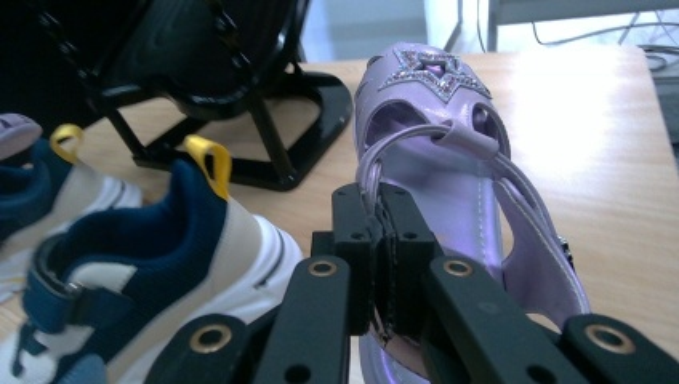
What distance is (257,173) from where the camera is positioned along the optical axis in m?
0.35

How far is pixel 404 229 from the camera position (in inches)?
3.22

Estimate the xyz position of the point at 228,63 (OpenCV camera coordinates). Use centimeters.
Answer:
(-9.7, -11.3, 30.6)

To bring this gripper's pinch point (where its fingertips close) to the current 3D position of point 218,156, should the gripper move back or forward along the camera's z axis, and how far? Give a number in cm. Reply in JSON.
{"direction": "forward", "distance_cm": 8.3}

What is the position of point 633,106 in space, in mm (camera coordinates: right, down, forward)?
(264, -76, 309)

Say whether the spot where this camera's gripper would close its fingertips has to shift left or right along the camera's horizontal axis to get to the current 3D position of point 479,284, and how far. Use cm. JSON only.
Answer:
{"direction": "right", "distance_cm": 1.8}

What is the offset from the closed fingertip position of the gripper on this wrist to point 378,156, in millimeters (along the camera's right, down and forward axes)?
(6, -20, 16)

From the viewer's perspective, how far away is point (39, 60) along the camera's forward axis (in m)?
1.00

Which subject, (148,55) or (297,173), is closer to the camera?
(297,173)

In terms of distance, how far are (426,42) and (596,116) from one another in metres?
1.54

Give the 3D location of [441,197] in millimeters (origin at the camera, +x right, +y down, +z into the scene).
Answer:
(41, 3, 139)

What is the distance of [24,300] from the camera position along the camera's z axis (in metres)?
0.17

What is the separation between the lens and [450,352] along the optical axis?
67 mm

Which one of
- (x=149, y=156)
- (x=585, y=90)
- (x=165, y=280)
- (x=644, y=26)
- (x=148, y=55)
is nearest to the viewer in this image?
(x=165, y=280)

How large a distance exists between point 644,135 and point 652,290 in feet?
0.51

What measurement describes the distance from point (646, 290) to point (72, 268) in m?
0.30

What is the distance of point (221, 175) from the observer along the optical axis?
0.20m

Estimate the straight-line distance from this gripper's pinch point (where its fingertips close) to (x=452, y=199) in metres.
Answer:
0.04

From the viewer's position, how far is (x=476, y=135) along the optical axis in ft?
0.39

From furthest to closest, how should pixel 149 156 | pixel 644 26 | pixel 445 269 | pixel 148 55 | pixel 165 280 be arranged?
pixel 644 26
pixel 149 156
pixel 148 55
pixel 165 280
pixel 445 269

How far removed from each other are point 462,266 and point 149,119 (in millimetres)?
632

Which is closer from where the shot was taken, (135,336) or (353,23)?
(135,336)

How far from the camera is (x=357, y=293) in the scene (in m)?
0.08

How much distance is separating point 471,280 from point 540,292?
63mm

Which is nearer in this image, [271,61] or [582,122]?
[271,61]

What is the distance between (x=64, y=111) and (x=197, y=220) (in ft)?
3.82

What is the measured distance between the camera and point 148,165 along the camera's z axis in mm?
441
